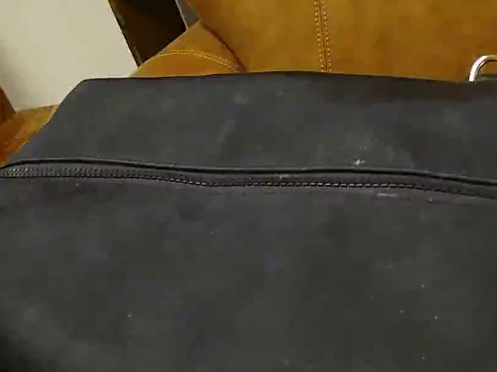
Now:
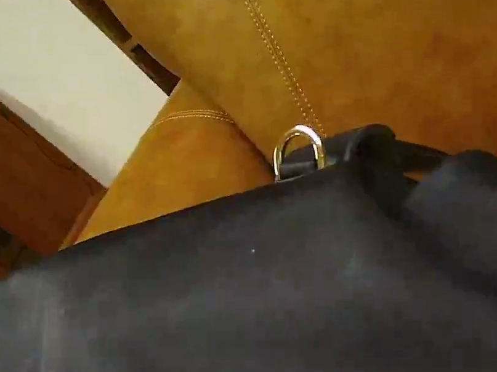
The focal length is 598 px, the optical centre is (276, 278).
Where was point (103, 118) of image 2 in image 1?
[43, 41]
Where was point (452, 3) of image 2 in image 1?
[485, 49]
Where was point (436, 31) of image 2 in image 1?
[463, 65]
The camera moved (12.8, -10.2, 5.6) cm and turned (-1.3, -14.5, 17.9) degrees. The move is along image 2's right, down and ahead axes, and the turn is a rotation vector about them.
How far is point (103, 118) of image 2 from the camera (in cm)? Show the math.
Match in image 1: (43, 41)
Lens distortion: too large to triangulate
Depth by eye ≈ 241.7 cm
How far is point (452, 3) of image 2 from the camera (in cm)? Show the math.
Match in image 1: (485, 49)
Lens distortion: too large to triangulate
Depth by eye ≈ 48.0 cm
